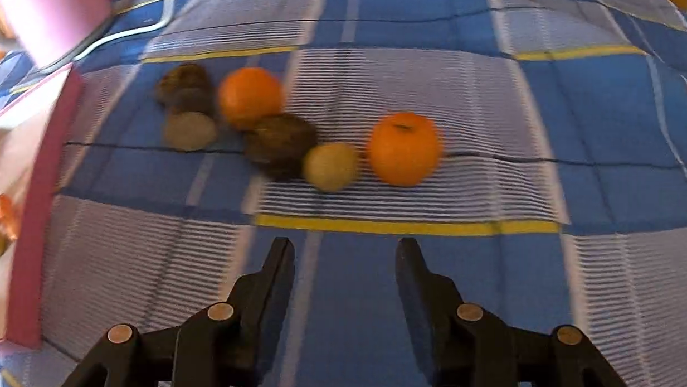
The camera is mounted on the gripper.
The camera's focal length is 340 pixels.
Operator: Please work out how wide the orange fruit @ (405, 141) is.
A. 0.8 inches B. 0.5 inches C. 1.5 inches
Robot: C. 1.5 inches
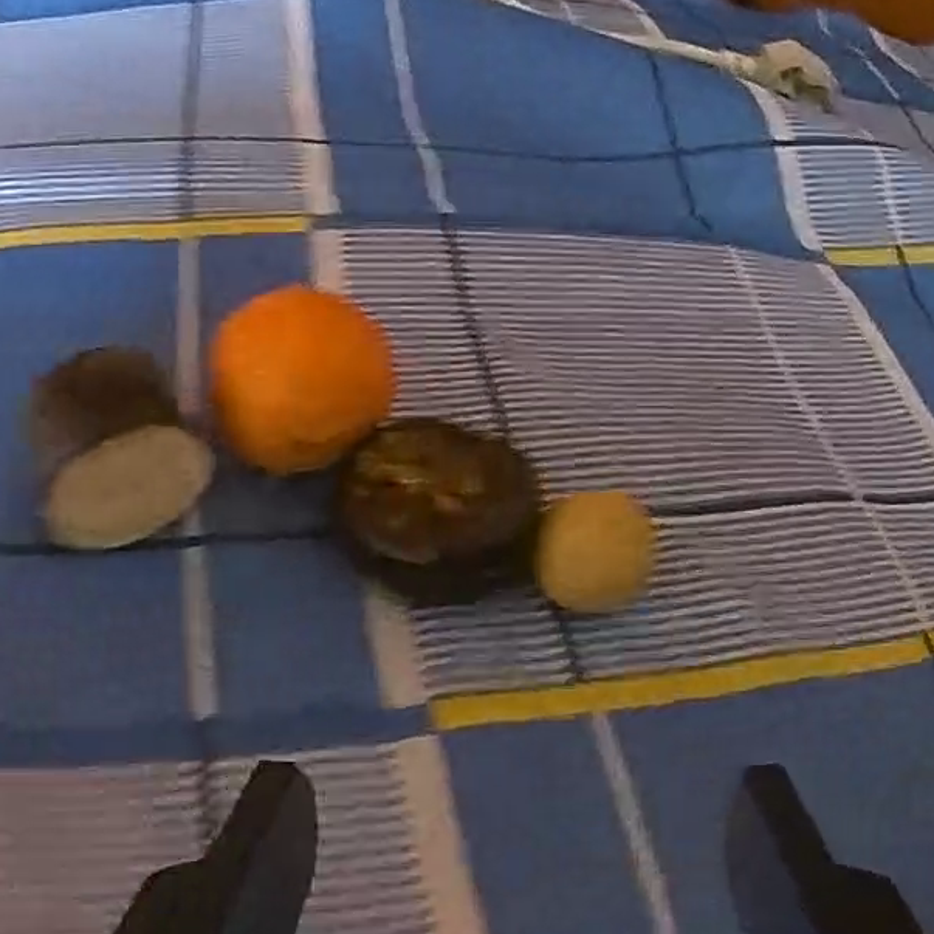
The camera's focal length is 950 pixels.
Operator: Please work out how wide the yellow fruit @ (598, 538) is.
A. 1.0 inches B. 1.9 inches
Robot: A. 1.0 inches
